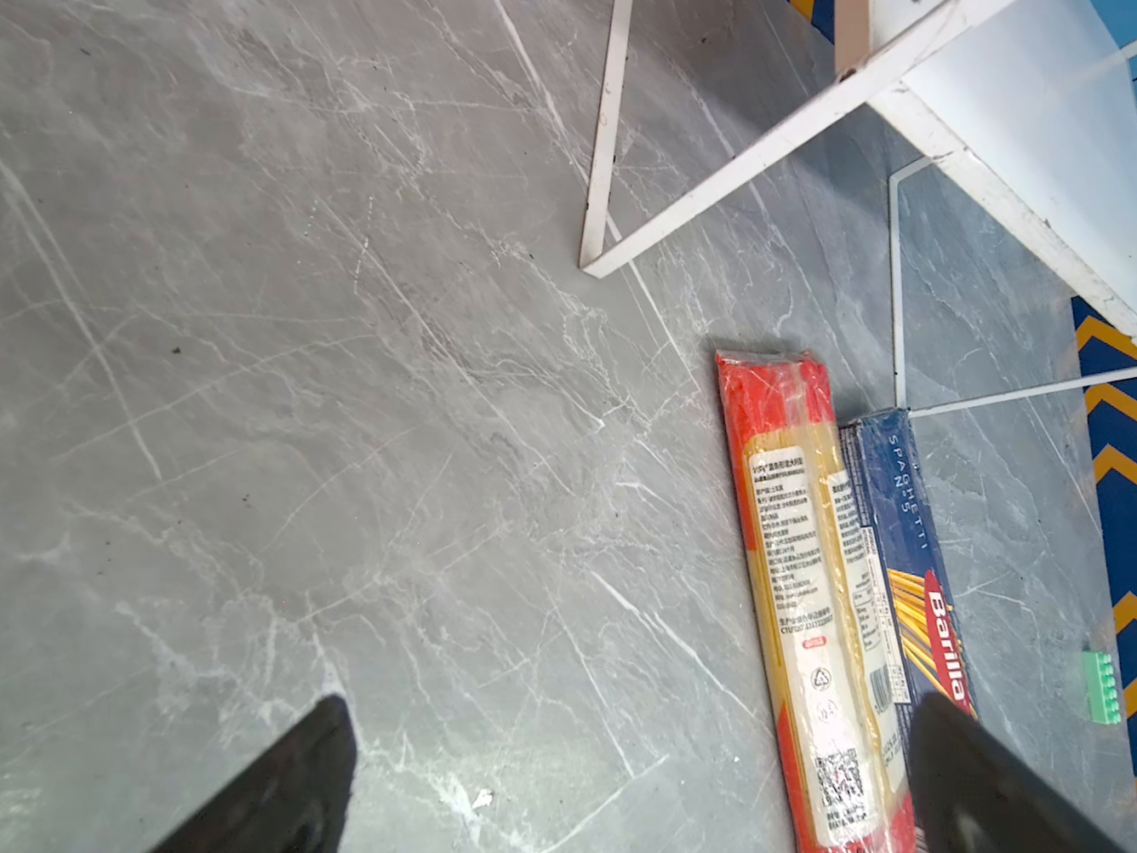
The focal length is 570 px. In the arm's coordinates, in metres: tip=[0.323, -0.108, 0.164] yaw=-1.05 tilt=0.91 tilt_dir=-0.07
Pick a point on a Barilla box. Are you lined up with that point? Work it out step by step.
Barilla box: at (879, 442)
Where the gripper would land if it went straight down: (391, 638)
Gap right in the picture ≈ 0.272 m
Gap up in the picture ≈ 0.092 m
Picture right, in the arm's axes = (cos(yaw), sin(yaw)) = (cos(-1.05), sin(-1.05)) = (0.498, -0.867)
Picture up, in the arm's axes = (-sin(yaw), cos(yaw)) = (0.867, 0.498)
Move = gap right × picture right + gap up × picture up = 0.272 × (0.498, -0.867) + 0.092 × (0.867, 0.498) = (0.215, -0.190) m
Target = tip + move = (0.323, -0.108) + (0.215, -0.190) = (0.538, -0.298) m
Length of the move = √(0.215² + (-0.190)²) = 0.287 m
Lined up (within 0.02 m)? 0.287 ≥ 0.02, so no
